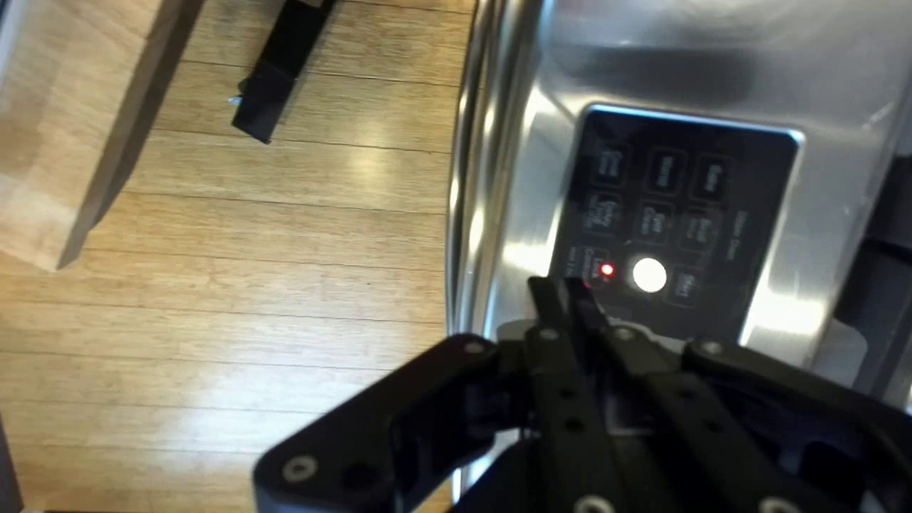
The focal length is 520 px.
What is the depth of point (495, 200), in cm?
26.4
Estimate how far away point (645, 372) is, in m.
0.11
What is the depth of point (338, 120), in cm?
107.0
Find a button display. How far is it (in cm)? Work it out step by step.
Pixel: (666, 159)
Endpoints: (662, 193), (670, 148)
Size in pixels = sqrt((670 - 662)^2 + (193 - 148)^2) = 46 px
Actual size: about 2.0 cm
Distance = focal length * actual size / size in pixels = 520 * 2.0 / 46 = 22.6 cm
